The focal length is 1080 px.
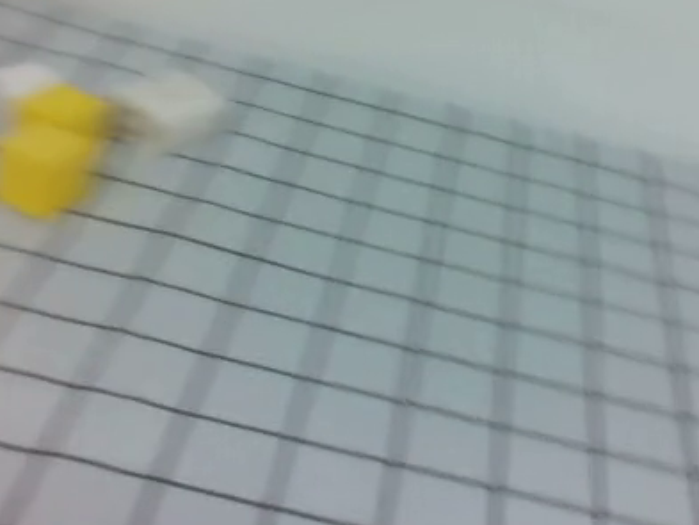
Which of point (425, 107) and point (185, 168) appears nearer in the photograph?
point (185, 168)

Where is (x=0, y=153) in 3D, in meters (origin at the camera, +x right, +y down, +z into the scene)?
(-0.179, -0.056, 0.562)

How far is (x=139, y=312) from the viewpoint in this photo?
0.53 m

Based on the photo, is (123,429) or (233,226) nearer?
(123,429)

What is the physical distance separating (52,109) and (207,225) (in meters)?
0.11

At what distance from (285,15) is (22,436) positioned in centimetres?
40.9

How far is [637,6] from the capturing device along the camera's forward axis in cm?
72.9

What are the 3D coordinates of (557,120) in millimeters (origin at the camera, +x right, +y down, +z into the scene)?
(154, -105, 790)

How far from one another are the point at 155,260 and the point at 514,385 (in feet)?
0.64

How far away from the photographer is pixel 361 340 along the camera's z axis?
547 mm

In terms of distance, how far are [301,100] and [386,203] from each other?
120mm

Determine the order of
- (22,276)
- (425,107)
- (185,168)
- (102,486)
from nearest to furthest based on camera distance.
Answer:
(102,486) < (22,276) < (185,168) < (425,107)

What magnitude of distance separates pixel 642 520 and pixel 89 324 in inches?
10.68

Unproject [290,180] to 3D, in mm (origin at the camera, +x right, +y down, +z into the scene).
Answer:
(-35, -49, 649)

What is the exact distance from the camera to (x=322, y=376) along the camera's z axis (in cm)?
52.0

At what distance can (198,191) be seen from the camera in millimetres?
618

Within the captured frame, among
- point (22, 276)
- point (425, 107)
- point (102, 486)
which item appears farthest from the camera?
point (425, 107)

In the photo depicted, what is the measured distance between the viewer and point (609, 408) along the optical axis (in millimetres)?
549

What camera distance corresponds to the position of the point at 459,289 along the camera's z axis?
0.60m

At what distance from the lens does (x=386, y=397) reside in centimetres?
51.9

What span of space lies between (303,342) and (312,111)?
232 millimetres

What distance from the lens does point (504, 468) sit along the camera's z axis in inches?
19.67

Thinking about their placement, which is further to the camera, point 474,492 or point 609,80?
point 609,80
